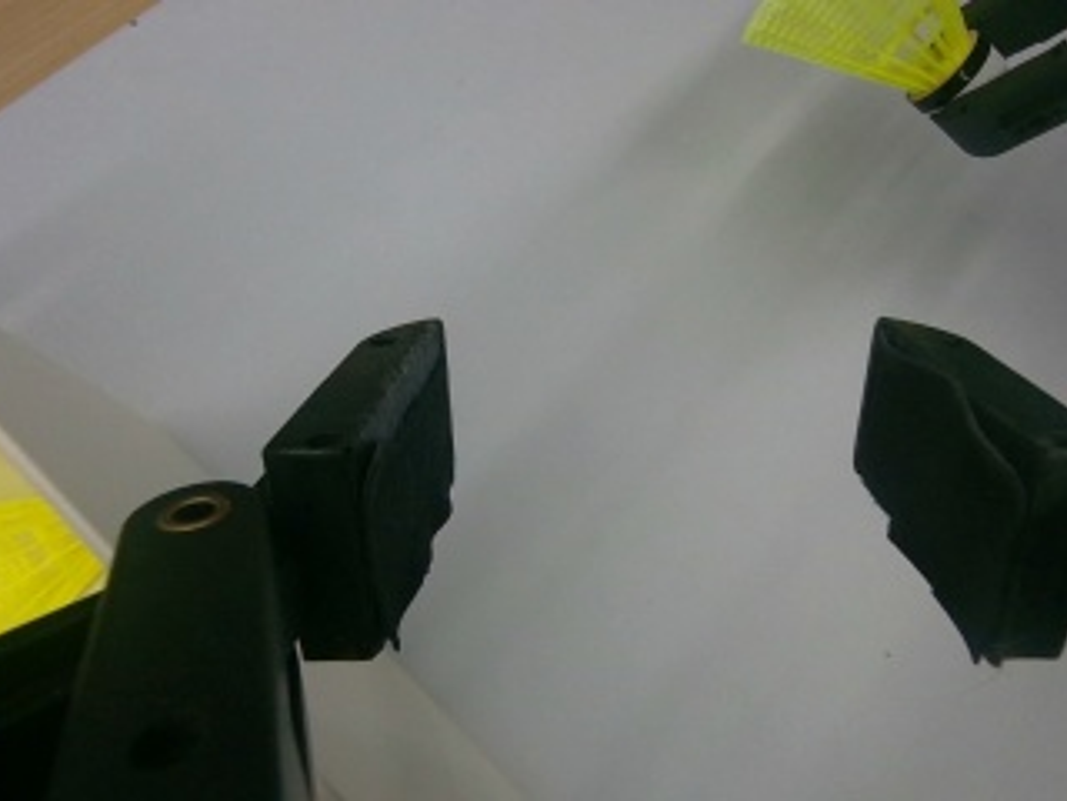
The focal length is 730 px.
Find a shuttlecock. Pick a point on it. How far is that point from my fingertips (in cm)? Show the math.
Where the fingertips would meet: at (638, 369), depth ≈ 10.8 cm
Shuttlecock: at (898, 41), depth ≈ 21.9 cm
Ahead = object depth − fingertip depth = 21.9 − 10.8 = 11.1 cm
Right of the fingertips ≈ 8.4 cm
Down from the fingertips ≈ -10.5 cm
Distance = √(ahead² + right² + down²) = √(11.1² + 8.4² + (-10.5)²) = 17.4 cm
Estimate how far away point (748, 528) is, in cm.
24.9
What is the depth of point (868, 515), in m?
0.254
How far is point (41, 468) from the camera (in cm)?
9.7
